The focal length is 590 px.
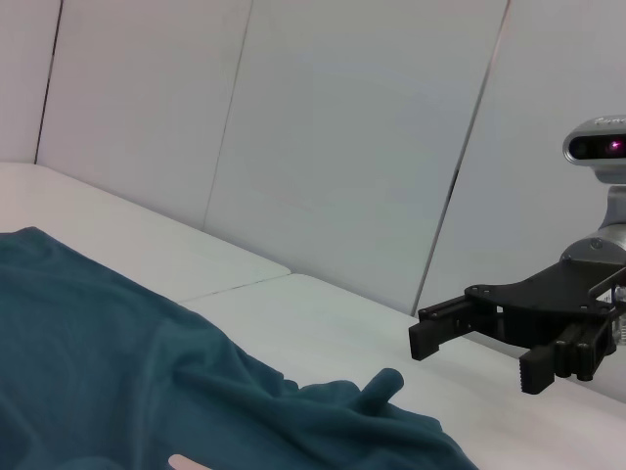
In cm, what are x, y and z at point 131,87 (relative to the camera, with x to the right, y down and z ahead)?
(-30.1, -26.1, 103.0)

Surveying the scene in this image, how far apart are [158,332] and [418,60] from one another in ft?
1.676

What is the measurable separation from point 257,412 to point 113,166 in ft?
2.412

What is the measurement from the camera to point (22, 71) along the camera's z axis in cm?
104.7

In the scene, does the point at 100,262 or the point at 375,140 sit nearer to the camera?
the point at 100,262

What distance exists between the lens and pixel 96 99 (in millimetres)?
1063

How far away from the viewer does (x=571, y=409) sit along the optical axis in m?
0.656

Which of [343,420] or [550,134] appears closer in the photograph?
[343,420]

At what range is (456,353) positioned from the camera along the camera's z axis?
2.400ft

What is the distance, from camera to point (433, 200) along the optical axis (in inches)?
32.23

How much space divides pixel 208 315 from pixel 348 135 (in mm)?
363

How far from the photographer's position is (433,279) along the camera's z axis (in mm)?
827

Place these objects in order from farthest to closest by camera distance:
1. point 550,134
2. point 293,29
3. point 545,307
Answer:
point 293,29, point 550,134, point 545,307

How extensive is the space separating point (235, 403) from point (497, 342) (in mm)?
460

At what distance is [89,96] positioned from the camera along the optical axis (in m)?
1.068

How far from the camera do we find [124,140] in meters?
1.047

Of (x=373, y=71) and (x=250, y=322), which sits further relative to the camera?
(x=373, y=71)

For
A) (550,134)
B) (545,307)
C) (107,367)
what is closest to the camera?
(545,307)

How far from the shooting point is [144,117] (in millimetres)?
1026

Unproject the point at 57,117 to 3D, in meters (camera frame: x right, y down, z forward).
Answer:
(-0.457, -0.225, 1.102)

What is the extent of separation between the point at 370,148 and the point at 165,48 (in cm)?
40.0

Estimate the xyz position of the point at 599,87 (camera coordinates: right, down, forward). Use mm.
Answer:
(350, -182, 721)

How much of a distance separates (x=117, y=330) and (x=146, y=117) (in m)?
0.582
